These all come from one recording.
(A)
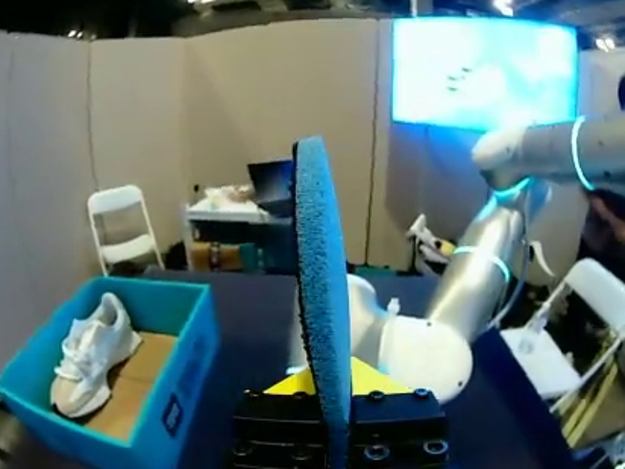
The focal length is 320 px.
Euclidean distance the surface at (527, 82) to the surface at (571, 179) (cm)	124
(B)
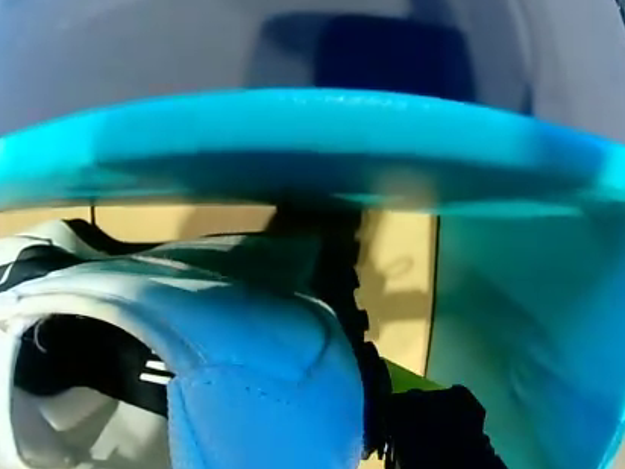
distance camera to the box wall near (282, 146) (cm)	4
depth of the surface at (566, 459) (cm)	5
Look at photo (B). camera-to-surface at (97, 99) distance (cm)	17
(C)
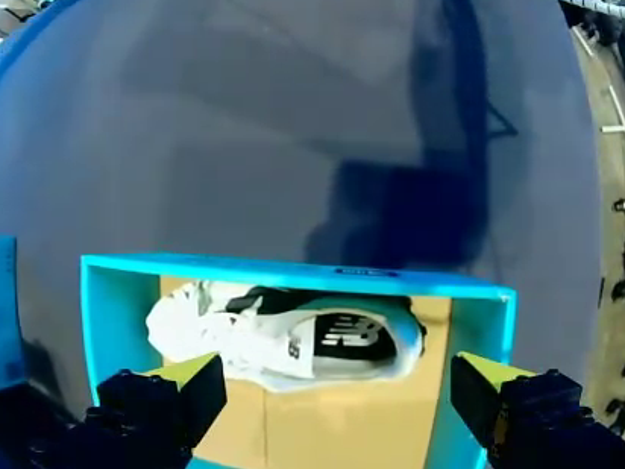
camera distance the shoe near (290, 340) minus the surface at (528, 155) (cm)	-8
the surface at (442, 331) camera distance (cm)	33
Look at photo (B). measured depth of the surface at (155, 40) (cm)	17
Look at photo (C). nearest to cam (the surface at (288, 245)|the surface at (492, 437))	surface at (492, 437)
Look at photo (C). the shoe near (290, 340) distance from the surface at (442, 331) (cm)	19
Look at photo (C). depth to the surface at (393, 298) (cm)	29
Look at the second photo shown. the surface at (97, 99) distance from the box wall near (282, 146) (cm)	22
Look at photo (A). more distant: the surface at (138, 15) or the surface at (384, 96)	surface at (138, 15)
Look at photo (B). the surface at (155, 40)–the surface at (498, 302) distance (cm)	24
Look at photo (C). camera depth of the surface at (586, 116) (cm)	32
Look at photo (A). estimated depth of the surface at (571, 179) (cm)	33
